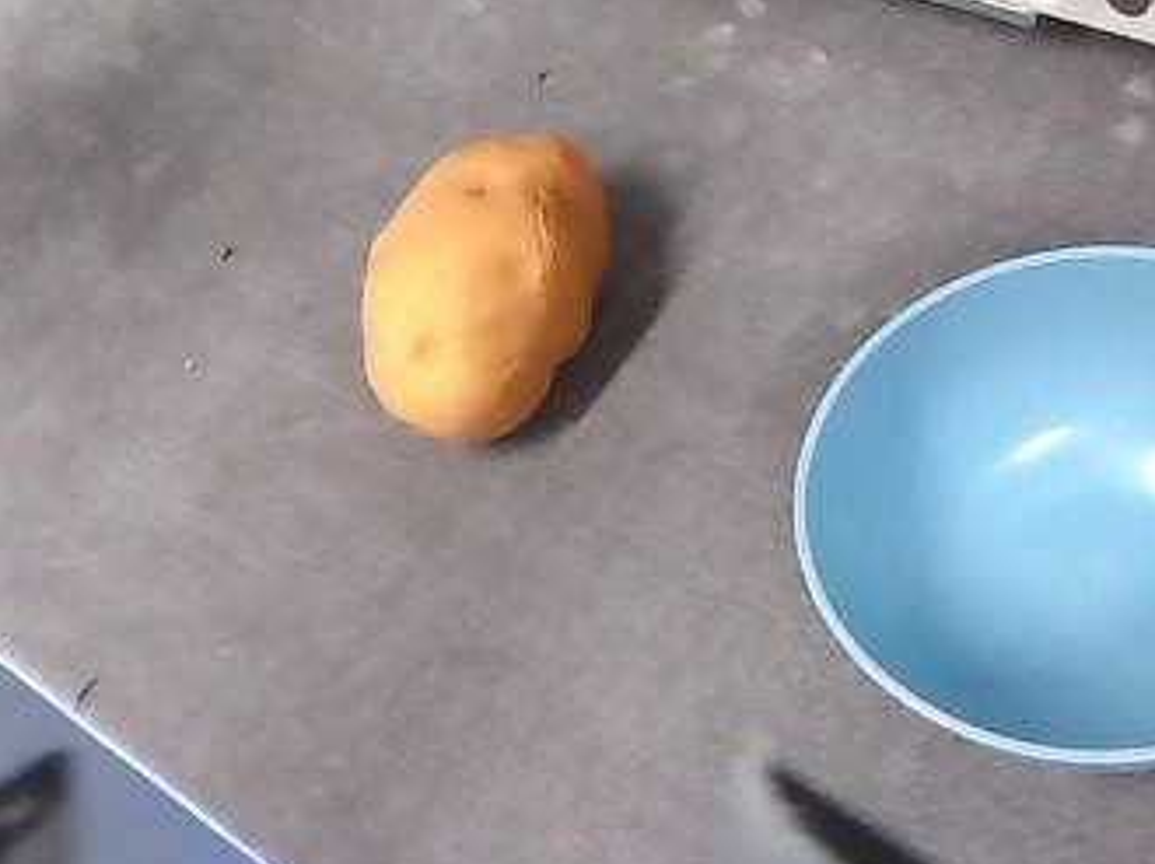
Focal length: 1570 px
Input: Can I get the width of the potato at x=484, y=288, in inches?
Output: 2.6 inches.
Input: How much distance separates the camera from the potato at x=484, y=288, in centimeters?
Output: 42.9 centimeters.
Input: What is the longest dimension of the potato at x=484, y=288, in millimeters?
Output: 94 millimeters.
